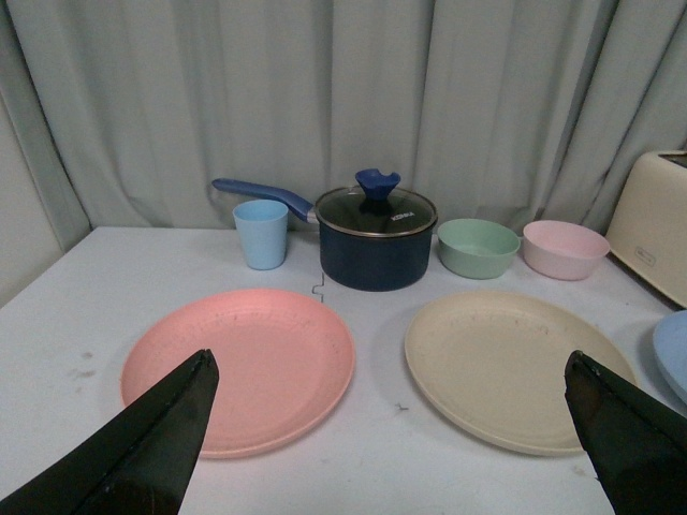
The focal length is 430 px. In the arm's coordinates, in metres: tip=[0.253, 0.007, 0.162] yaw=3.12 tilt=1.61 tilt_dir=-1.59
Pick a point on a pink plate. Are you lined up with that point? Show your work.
Pink plate: at (242, 364)
Spot straight below the gripper: below the picture
Offset right in the picture ≈ -0.107 m
Offset up in the picture ≈ 0.270 m
Picture right, in the arm's axes = (cos(yaw), sin(yaw)) = (cos(3.12), sin(3.12)) = (-1.000, 0.022)
Picture up, in the arm's axes = (-sin(yaw), cos(yaw)) = (-0.022, -1.000)
Move = offset right · picture right + offset up · picture up = -0.107 · (-1.000, 0.022) + 0.270 · (-0.022, -1.000) = (0.101, -0.272) m
Goal = tip + move = (0.253, 0.007) + (0.101, -0.272) = (0.354, -0.265) m
Length of the move = √(0.101² + (-0.272)²) = 0.290 m
Lined up (within 0.02 m)? 0.290 ≥ 0.02, so no
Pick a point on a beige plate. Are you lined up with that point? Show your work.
Beige plate: at (515, 364)
Spot straight below the gripper: below the picture
Offset right in the picture ≈ 0.183 m
Offset up in the picture ≈ 0.272 m
Picture right, in the arm's axes = (cos(yaw), sin(yaw)) = (cos(3.12), sin(3.12)) = (-1.000, 0.022)
Picture up, in the arm's axes = (-sin(yaw), cos(yaw)) = (-0.022, -1.000)
Move = offset right · picture right + offset up · picture up = 0.183 · (-1.000, 0.022) + 0.272 · (-0.022, -1.000) = (-0.189, -0.268) m
Goal = tip + move = (0.253, 0.007) + (-0.189, -0.268) = (0.064, -0.261) m
Length of the move = √((-0.189)² + (-0.268)²) = 0.328 m
Lined up (within 0.02 m)? 0.328 ≥ 0.02, so no
